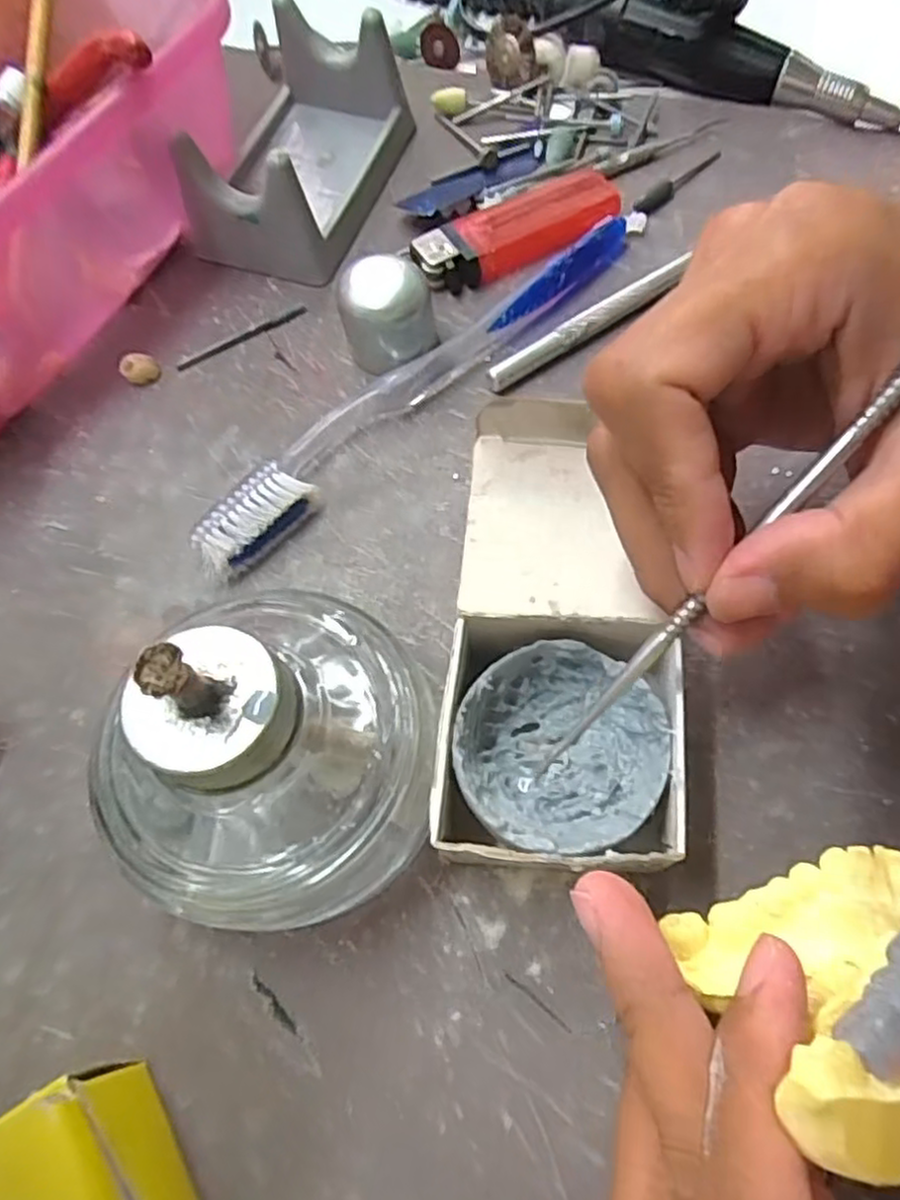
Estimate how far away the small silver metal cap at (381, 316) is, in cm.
23.9
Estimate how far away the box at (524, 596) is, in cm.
18.0
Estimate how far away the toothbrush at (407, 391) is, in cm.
24.0
